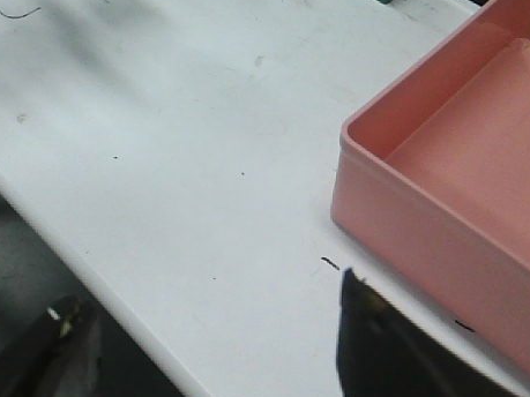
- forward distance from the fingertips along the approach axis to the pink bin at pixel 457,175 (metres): 0.335
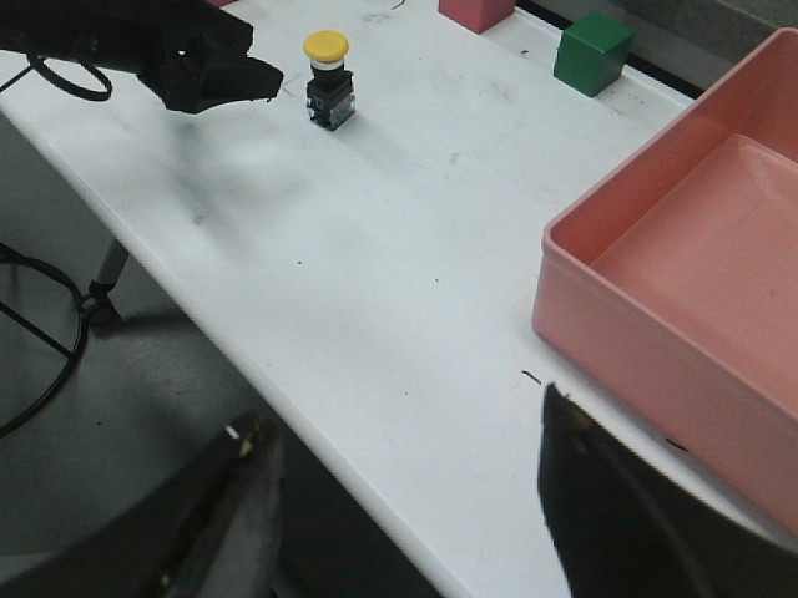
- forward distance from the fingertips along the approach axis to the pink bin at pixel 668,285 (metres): 0.331
